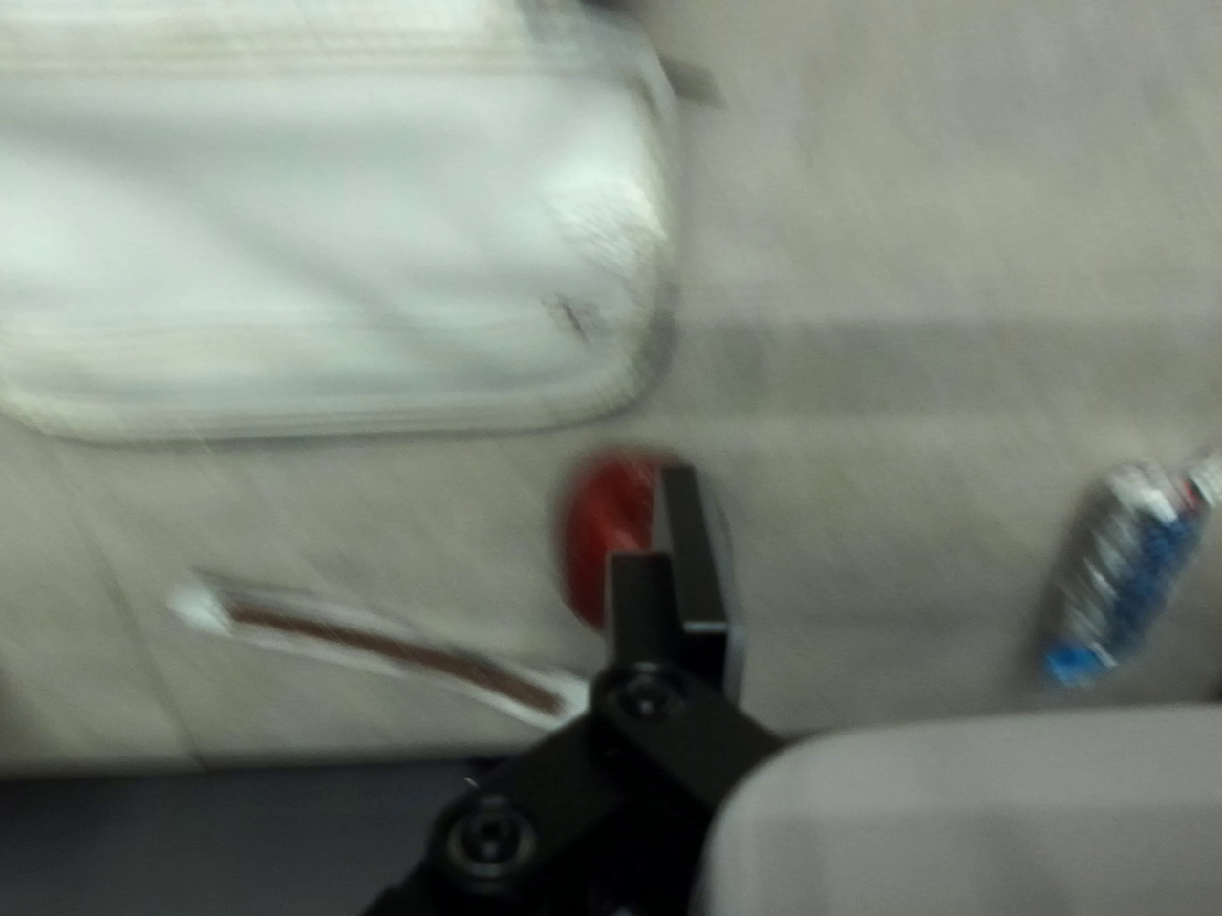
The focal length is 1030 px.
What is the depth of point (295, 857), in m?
0.622
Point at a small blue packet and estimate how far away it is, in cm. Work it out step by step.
Pixel: (1131, 565)
Edge pixels: (1083, 540), (1172, 587)
Apparent size = √((1172 − 1083)² + (587 − 540)²) = 101 px
Physical size ≈ 4.7 cm
Distance = focal length × physical size ÷ apparent size = 1030 × 4.7 ÷ 101 = 47.9 cm
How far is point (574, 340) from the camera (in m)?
0.397
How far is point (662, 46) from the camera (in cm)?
33.3
